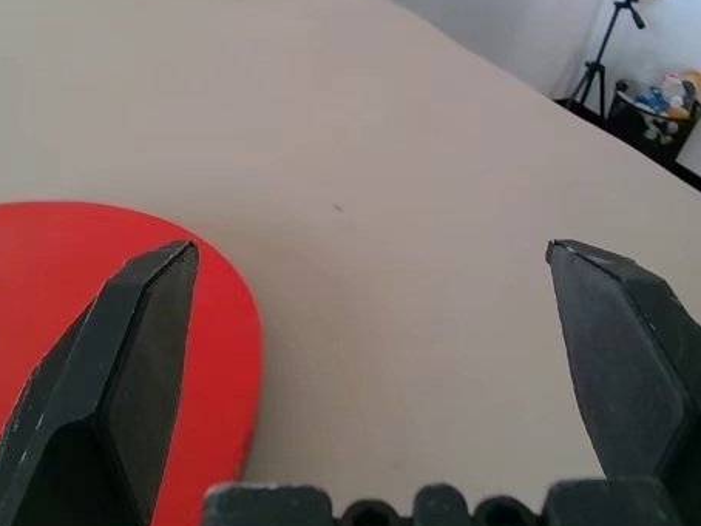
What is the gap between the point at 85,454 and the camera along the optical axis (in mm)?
72

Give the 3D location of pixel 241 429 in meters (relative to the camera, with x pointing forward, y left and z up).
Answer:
(0.159, 0.028, -0.043)

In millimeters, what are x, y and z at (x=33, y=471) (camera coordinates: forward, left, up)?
(64, 33, -22)

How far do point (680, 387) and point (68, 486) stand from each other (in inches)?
3.00

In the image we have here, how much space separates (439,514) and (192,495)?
9.8 centimetres

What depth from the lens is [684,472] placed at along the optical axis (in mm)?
84

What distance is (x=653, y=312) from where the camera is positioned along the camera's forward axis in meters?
0.092

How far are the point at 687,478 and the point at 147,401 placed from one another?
74 millimetres

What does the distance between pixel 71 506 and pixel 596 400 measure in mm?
80

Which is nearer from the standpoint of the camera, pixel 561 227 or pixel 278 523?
pixel 278 523

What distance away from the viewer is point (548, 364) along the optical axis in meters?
0.188

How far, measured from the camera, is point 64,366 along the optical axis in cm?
7.8

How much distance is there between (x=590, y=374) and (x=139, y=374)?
7.3cm

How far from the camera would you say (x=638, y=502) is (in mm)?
63

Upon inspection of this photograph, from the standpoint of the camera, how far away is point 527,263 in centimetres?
22.4

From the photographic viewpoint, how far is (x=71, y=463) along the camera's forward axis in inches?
2.76

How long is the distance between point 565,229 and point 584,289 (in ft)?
0.468

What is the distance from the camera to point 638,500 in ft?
0.208

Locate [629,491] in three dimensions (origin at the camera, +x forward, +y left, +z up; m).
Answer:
(0.064, -0.028, -0.023)
